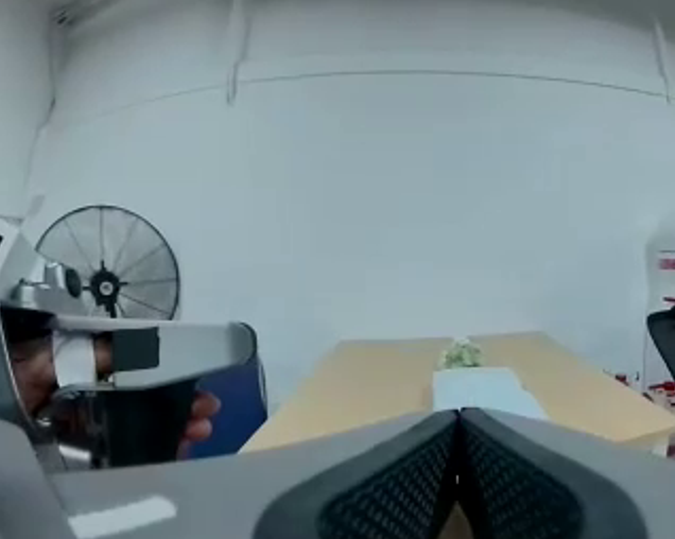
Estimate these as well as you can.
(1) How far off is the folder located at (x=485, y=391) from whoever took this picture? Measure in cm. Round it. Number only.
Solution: 71
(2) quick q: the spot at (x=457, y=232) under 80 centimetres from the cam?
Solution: no
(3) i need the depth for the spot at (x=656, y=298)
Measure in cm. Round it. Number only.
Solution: 109
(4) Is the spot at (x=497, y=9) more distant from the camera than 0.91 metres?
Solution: yes
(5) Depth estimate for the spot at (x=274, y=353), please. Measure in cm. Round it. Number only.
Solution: 170
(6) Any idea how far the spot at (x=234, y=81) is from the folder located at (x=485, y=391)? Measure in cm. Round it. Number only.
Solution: 194
